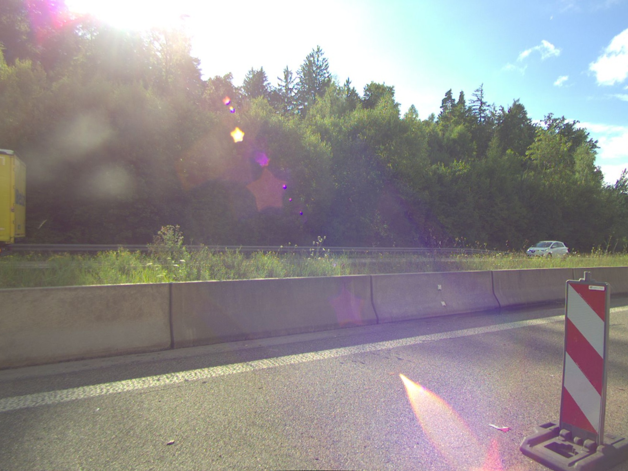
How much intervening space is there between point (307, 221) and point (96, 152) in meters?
16.1

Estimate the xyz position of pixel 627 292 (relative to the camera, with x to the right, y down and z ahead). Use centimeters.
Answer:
(946, 165, 1154)

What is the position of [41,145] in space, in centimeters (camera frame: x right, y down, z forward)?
(-1507, -481, 2165)

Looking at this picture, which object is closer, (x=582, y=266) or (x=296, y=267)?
(x=296, y=267)

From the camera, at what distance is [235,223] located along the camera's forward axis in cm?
2838

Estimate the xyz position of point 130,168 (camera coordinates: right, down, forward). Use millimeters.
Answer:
(-10965, -3828, 23222)

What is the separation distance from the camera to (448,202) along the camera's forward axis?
4181 cm

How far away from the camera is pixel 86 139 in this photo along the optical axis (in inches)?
886

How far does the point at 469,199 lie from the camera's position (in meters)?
42.3

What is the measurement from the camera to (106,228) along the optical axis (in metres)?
24.0

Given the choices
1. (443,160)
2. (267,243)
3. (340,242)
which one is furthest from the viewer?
(443,160)

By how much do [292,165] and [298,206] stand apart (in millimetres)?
3038

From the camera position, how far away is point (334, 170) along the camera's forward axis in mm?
33359

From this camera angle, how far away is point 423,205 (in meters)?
34.7

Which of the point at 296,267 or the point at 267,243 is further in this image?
the point at 267,243

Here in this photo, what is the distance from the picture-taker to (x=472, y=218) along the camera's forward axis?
1595 inches

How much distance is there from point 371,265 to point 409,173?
26.2 metres

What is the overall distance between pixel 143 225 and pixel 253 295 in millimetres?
20662

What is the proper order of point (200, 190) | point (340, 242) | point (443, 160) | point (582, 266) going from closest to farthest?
point (582, 266) → point (200, 190) → point (340, 242) → point (443, 160)

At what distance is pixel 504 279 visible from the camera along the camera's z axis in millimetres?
9110

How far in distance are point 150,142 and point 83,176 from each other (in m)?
4.36

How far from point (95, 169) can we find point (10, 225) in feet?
36.3

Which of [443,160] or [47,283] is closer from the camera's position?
[47,283]
